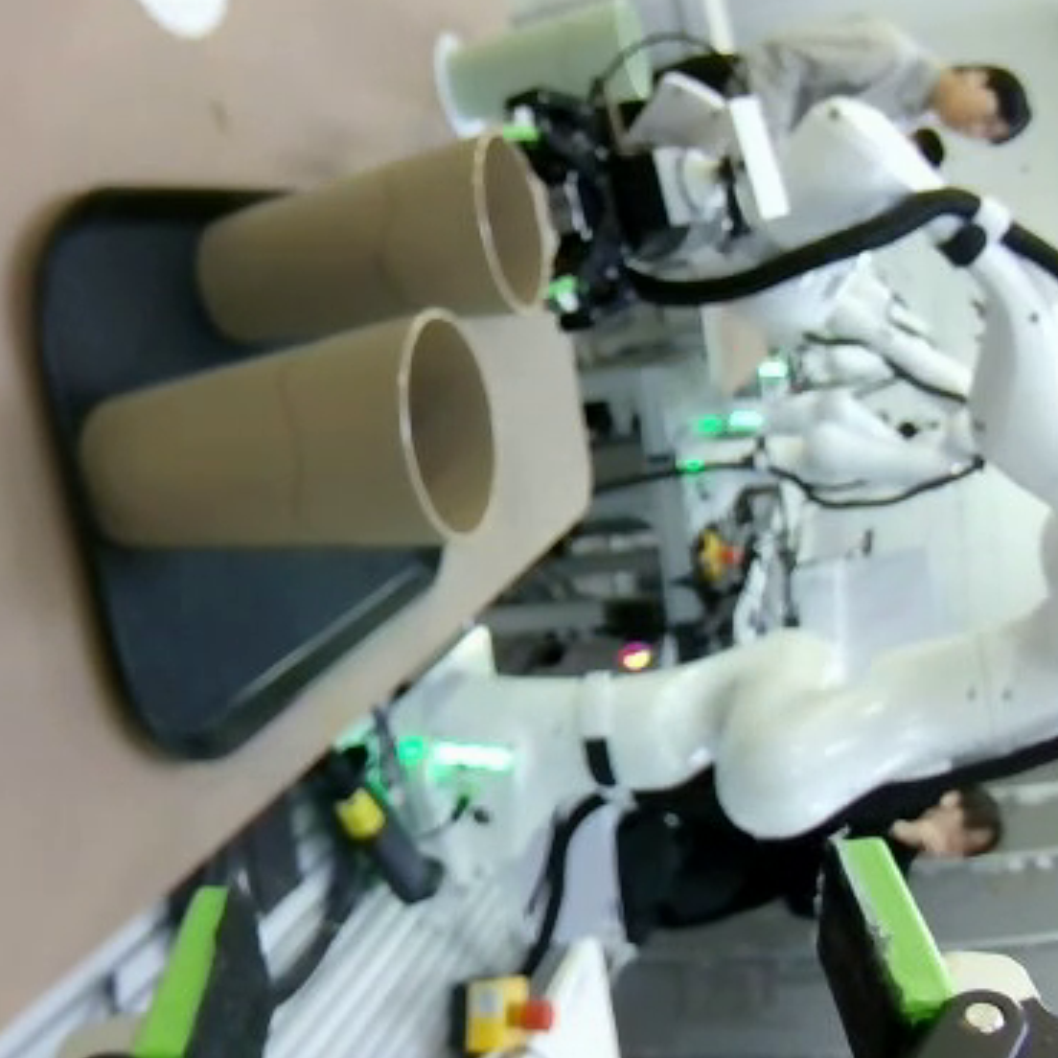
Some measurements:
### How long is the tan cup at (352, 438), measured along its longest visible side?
16.7 cm or so.

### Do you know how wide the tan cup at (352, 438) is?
Approximately 7.1 cm.

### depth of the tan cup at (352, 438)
It's roughly 35.1 cm from the lens.

